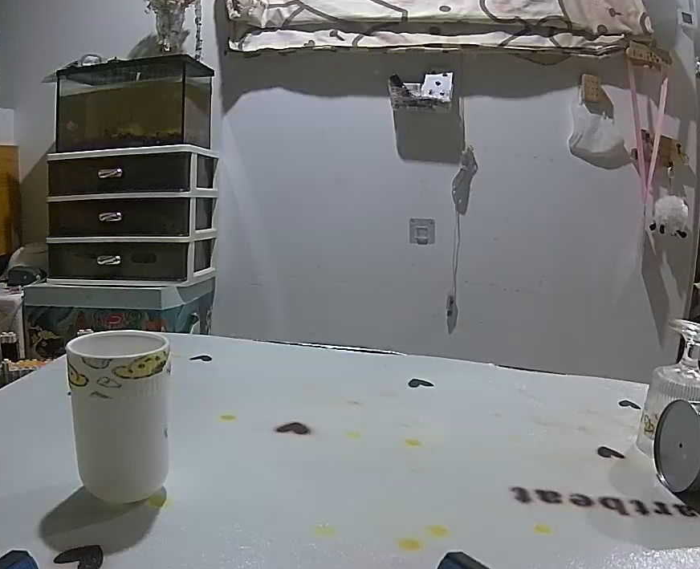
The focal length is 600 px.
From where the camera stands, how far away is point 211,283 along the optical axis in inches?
52.32

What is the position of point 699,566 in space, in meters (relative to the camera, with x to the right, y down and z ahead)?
(0.237, 0.161, 0.310)

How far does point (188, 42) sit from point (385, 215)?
591 millimetres

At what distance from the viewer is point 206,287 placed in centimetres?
129.5

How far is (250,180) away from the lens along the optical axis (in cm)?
131.6

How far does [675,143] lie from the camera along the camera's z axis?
118.2 cm

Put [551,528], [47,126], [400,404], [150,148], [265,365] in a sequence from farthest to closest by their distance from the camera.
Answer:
[47,126], [150,148], [265,365], [400,404], [551,528]

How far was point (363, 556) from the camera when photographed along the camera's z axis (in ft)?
1.010

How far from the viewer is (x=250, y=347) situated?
717 mm

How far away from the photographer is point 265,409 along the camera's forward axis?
1.710 feet

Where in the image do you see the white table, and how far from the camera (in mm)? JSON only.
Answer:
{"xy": [319, 474], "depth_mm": 403}

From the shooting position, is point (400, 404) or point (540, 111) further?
point (540, 111)

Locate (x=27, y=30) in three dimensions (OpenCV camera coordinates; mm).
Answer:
(-770, -703, 1292)

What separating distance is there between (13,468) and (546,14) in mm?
1269

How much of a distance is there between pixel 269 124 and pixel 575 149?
666 mm

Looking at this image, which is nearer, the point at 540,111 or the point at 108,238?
the point at 108,238

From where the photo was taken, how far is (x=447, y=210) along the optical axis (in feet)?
4.213

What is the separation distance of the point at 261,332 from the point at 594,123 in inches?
35.19
